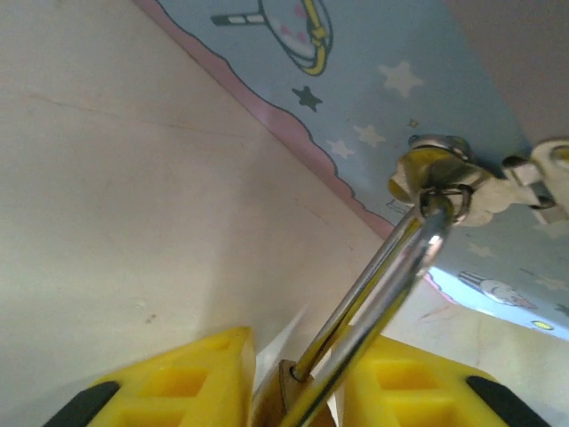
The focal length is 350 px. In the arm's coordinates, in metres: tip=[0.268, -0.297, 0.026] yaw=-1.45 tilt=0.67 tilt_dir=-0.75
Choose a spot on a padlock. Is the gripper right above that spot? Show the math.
Padlock: at (286, 398)
Going straight down, the gripper lands at: (291, 341)
Offset right in the picture ~ -0.011 m
Offset up in the picture ~ -0.004 m
Picture right, in the arm's axes = (cos(yaw), sin(yaw)) = (cos(-1.45), sin(-1.45)) = (0.121, -0.993)
Picture up, in the arm's axes = (-sin(yaw), cos(yaw)) = (0.993, 0.121)
Move = offset right * picture right + offset up * picture up = -0.011 * (0.121, -0.993) + (-0.004) * (0.993, 0.121) = (-0.005, 0.010) m
New position = tip + move = (0.268, -0.297) + (-0.005, 0.010) = (0.263, -0.287) m
Distance to move = sqrt((-0.005)**2 + 0.010**2) = 0.011 m
Lined up (within 0.02 m)? 0.011 < 0.02, so yes
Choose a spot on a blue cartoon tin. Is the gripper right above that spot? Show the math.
Blue cartoon tin: at (427, 80)
Going straight down, the gripper lands at: (291, 341)
Offset right in the picture ~ -0.008 m (measured parallel to the ground, though from here the point appears right of the landing spot)
Offset up in the picture ~ 0.054 m
Picture right, in the arm's axes = (cos(yaw), sin(yaw)) = (cos(-1.45), sin(-1.45)) = (0.121, -0.993)
Picture up, in the arm's axes = (-sin(yaw), cos(yaw)) = (0.993, 0.121)
Move = offset right * picture right + offset up * picture up = -0.008 * (0.121, -0.993) + 0.054 * (0.993, 0.121) = (0.053, 0.014) m
New position = tip + move = (0.268, -0.297) + (0.053, 0.014) = (0.321, -0.283) m
Distance to move = sqrt(0.053**2 + 0.014**2) = 0.055 m
Lined up (within 0.02 m)? 0.055 >= 0.02, so no
